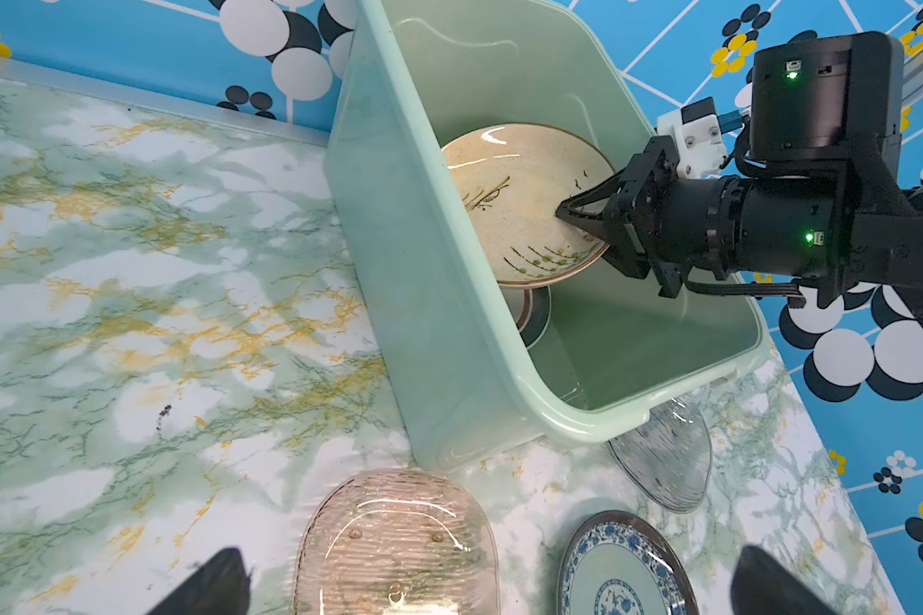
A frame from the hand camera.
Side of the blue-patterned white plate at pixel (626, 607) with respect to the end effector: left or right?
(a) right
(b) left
(a) right
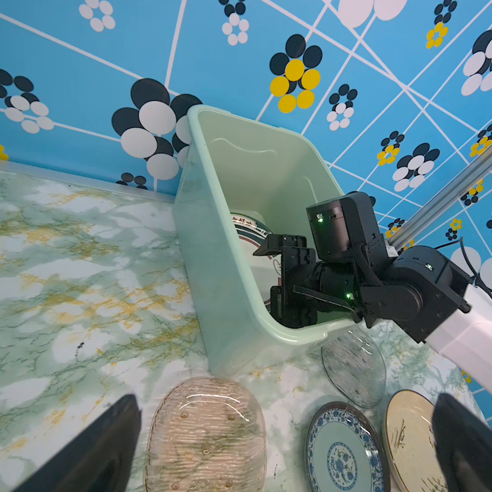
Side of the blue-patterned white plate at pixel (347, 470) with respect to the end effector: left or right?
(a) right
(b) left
(a) right
